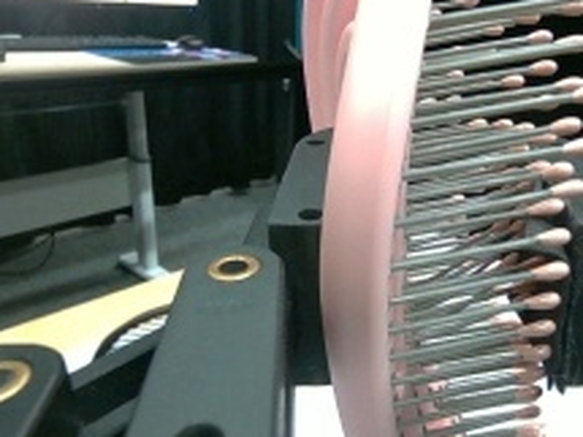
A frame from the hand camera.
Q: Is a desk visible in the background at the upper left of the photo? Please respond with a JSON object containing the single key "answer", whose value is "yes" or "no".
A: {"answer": "yes"}
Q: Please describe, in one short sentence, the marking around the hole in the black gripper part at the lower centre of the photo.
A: The hole is surrounded by a gold-coloured metallic ring.
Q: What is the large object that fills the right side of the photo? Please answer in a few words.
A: A pink hairbrush
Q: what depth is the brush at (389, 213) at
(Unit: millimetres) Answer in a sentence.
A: Judging by eye, the brush at (389, 213) is 73 millimetres from the camera.
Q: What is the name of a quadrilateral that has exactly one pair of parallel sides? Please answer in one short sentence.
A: Such a quadrilateral is called a trapezoid, or a trapezium in British English.
